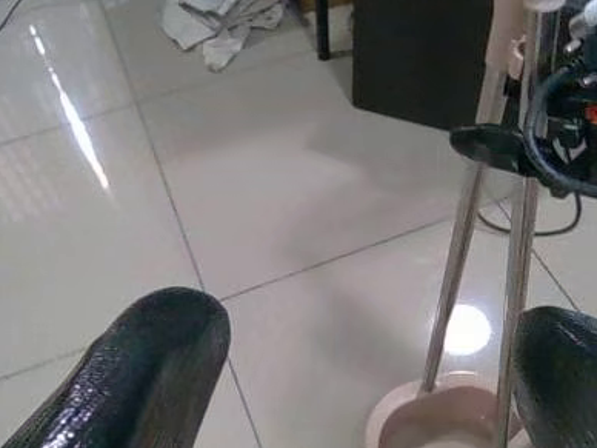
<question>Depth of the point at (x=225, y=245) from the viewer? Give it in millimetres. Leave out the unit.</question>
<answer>1105</answer>
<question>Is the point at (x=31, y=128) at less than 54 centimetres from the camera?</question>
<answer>nope</answer>
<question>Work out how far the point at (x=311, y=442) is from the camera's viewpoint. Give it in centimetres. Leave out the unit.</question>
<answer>89.8</answer>
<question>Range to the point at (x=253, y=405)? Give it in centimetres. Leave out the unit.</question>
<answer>93.3</answer>
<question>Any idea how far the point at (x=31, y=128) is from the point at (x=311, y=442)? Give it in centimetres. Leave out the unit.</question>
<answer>85.6</answer>
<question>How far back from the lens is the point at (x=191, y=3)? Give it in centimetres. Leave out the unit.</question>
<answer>141.8</answer>
